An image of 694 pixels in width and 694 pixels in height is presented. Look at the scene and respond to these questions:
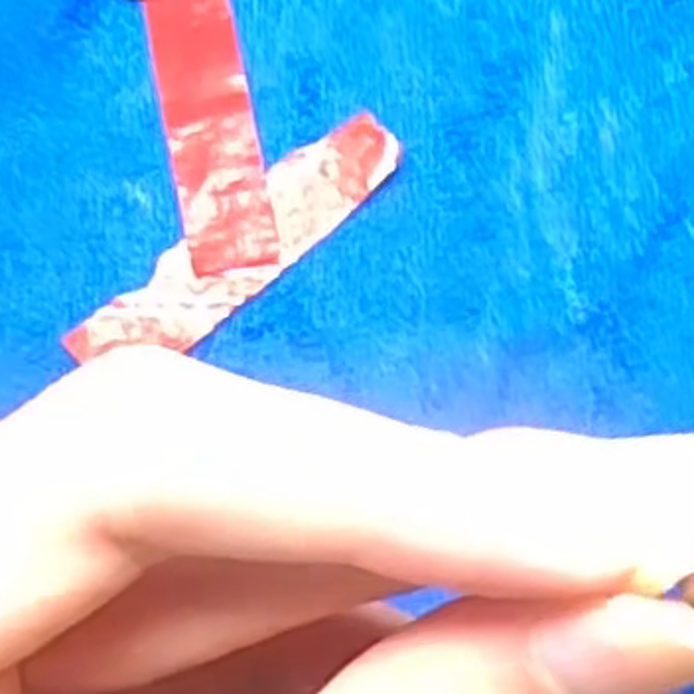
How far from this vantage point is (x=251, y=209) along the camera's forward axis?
0.663 ft

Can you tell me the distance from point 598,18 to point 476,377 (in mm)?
64

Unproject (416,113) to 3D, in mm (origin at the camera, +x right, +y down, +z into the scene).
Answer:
(11, -37, 206)

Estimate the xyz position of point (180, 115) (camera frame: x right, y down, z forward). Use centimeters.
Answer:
(-2.6, -3.7, 20.7)

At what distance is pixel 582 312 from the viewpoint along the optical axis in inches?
7.63

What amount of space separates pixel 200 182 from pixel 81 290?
25 mm

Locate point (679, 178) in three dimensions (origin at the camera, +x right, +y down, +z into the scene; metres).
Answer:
(0.052, -0.027, 0.199)

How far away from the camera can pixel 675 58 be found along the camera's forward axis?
20.5 centimetres

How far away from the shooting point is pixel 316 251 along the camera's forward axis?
0.656 ft

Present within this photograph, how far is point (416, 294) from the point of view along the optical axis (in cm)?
19.7

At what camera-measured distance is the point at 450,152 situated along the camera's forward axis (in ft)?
0.668

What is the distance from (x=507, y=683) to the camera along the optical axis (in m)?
0.116

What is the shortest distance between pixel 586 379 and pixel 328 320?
0.133ft

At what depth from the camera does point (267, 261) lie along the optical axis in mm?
199

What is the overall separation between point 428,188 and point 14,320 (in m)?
0.068

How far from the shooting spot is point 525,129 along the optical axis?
0.204 m

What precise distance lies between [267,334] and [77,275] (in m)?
0.032

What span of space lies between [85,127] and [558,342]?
84 mm
